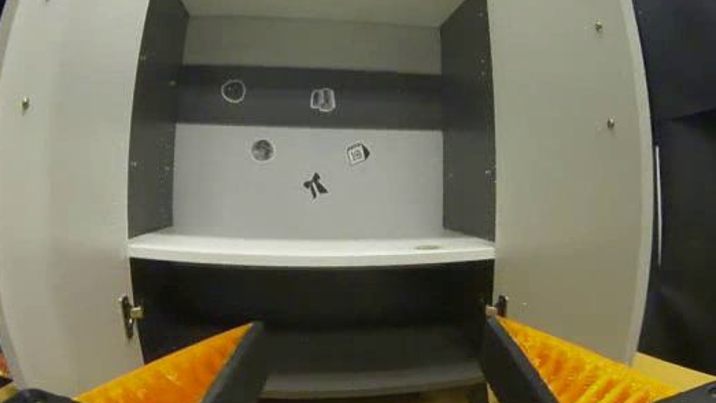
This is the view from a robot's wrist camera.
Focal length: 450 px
Query: What's the range from the camera to the surface at 421,181? Tell me briefly.
Result: The camera is 30.4in from the surface at 421,181.
Query: Is the camera closer to the surface at 109,140 than to the surface at 487,252? Answer yes or no.
Result: yes
Query: what is distance of the surface at 648,357 to the camera
Tell me briefly.
Result: Roughly 26.0in from the viewpoint.
Query: Of the surface at 109,251 and the surface at 284,113, which sits deeper in the scene? Tell me briefly.
Result: The surface at 284,113 is more distant.
Query: depth of the surface at 17,261
Tell me briefly.
Result: Estimated at 9.1in.
Query: Judging from the image, how far is the surface at 487,252 from the surface at 284,113? Tell me briefly.
Result: Around 17.0in, point to point.
Query: I'm wondering how far the surface at 109,140 is from the surface at 648,357. Tell me briefly.
Result: I'd say 37.1in.
Query: Between the surface at 17,261 and the surface at 109,251, what's the distance? Tell me briefly.
Result: About 6.8in, straight-line.
